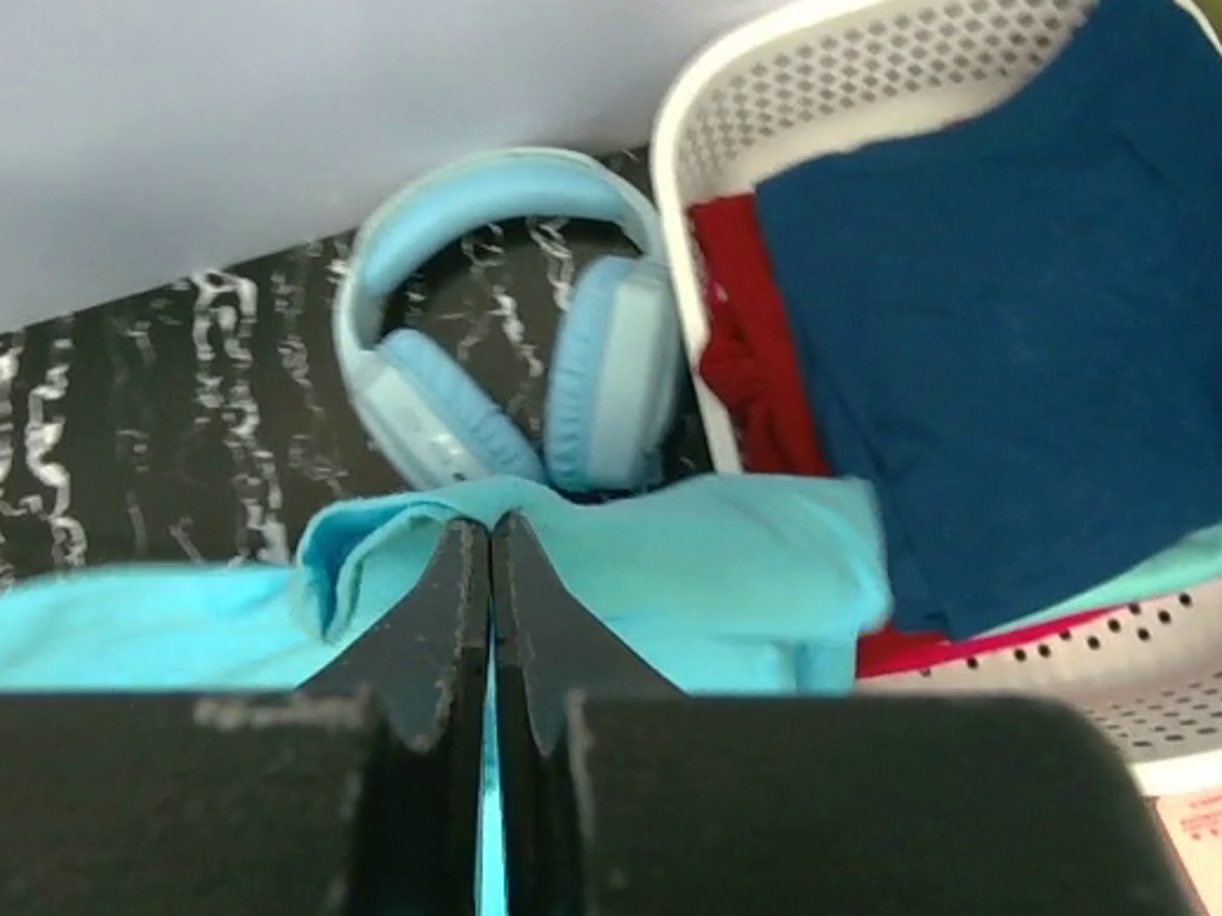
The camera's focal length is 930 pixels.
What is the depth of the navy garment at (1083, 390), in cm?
40.1
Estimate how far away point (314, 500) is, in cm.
53.1
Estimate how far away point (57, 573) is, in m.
0.560
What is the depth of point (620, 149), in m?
0.530
